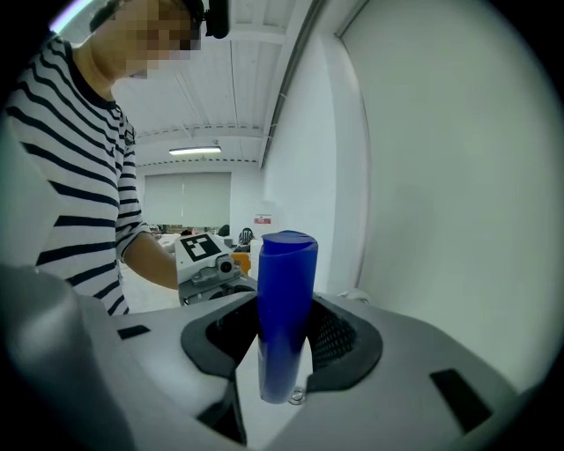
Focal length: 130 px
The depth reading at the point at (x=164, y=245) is 3.05 m.
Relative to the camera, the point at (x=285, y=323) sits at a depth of 0.08 m.
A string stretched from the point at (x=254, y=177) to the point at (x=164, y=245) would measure 3.43 m.
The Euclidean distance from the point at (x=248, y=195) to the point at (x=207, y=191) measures 1.41 m.
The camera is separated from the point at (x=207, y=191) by 3.99 m.
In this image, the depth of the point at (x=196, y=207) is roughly 3.96 m.
